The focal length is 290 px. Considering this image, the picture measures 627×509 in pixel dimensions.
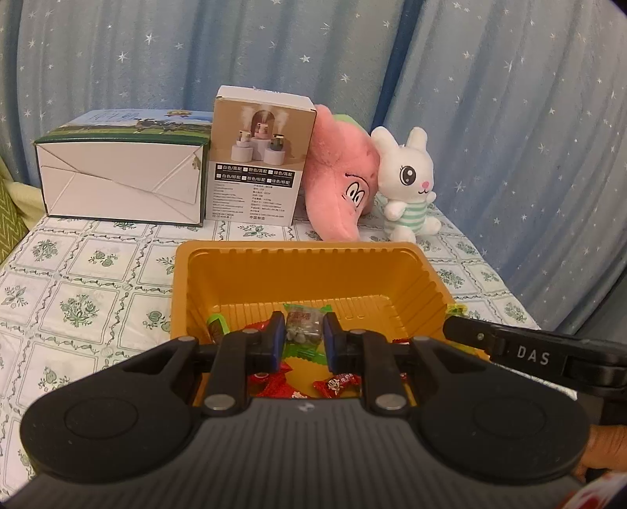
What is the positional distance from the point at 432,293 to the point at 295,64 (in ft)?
1.799

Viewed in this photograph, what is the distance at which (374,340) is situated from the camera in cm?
9.6

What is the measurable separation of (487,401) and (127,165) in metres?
0.412

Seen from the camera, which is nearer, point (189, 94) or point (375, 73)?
point (375, 73)

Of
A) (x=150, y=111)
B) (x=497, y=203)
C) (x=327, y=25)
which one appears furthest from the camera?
(x=497, y=203)

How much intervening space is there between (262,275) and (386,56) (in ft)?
1.622

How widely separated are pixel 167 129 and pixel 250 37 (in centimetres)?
34.8

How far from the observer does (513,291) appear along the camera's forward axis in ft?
3.100

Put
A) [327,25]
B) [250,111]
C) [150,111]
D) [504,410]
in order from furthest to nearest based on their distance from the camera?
[327,25], [150,111], [250,111], [504,410]

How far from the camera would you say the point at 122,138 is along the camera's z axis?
30.1 cm

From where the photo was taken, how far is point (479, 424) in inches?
1.82

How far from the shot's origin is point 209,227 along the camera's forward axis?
40.6 centimetres

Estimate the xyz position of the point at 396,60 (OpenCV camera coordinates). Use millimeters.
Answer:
(187, -388, 494)

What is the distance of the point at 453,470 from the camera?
0.036m

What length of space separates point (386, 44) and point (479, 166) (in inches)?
16.21

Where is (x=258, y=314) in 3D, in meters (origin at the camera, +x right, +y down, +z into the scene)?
(-0.050, 0.069, 0.297)

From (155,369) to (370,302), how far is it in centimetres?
29.5

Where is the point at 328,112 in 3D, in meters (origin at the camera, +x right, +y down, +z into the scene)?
(0.032, -0.193, 0.385)

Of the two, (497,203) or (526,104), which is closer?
(526,104)

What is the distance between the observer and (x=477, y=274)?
17.88 inches

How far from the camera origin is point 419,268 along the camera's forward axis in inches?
12.69

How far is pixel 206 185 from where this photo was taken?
37.9cm

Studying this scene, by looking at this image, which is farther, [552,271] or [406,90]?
[552,271]
